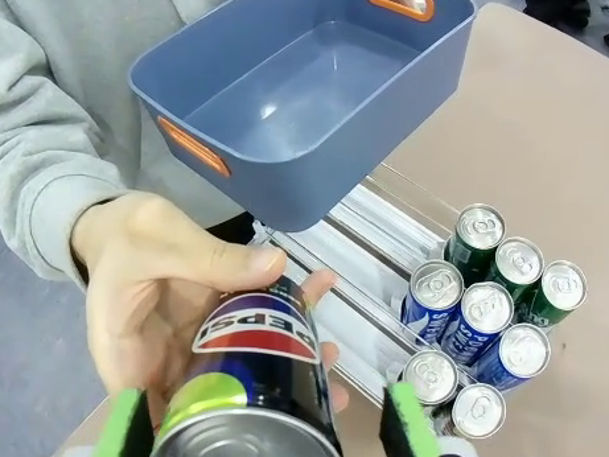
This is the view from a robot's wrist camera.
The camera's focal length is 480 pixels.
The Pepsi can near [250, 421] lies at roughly eleven centimetres from the camera.
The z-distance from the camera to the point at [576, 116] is sixty-nine centimetres.
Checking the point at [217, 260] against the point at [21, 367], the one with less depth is the point at [217, 260].
